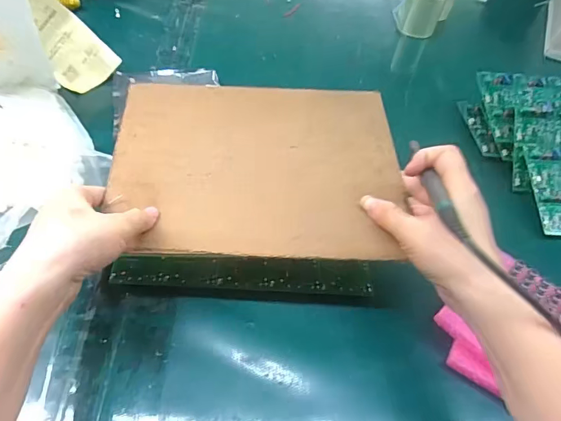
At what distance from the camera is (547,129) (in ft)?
1.604

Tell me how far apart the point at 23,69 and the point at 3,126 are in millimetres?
70

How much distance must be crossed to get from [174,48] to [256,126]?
29.2 cm

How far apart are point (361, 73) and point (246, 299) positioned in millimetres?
400

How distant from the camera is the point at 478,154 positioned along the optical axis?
52.0 cm

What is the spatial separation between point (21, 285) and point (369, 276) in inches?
10.89

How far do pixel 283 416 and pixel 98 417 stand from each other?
131 millimetres

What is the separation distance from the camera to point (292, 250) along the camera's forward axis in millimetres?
332

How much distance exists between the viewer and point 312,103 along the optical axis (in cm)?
41.2

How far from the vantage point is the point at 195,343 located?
33.2 cm

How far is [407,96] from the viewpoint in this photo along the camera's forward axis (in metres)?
0.592

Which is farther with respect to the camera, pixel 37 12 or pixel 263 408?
pixel 37 12

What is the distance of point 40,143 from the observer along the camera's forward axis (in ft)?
1.444

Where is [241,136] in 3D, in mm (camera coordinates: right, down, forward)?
(-36, -67, 385)

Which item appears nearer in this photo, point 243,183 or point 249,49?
point 243,183

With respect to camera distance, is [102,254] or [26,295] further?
[102,254]

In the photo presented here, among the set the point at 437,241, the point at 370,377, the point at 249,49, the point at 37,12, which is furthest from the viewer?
the point at 249,49

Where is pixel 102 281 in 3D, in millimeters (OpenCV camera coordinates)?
(-152, 61, 352)

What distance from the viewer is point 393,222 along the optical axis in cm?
32.8

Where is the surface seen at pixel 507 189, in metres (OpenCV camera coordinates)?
(0.248, -0.023, 0.493)

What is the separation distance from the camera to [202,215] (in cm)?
34.2

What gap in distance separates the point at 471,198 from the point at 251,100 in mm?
211

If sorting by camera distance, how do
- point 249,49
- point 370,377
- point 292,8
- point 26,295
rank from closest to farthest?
1. point 26,295
2. point 370,377
3. point 249,49
4. point 292,8
